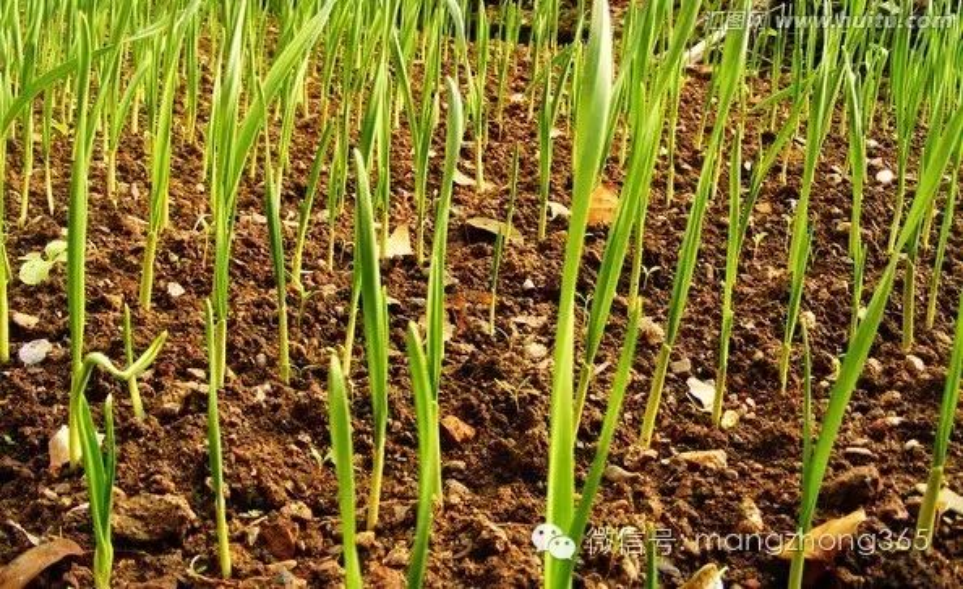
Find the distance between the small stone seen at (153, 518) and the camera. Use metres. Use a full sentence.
The small stone seen at (153, 518) is at a depth of 0.689 m.
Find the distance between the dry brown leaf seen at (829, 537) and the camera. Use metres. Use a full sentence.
The dry brown leaf seen at (829, 537) is at a depth of 0.676 m.
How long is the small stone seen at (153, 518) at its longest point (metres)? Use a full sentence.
Based on the photo, the length of the small stone seen at (153, 518) is estimated at 0.030 m.
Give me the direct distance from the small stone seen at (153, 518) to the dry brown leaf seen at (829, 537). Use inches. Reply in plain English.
Straight-line distance, the small stone seen at (153, 518) to the dry brown leaf seen at (829, 537): 9.7 in.
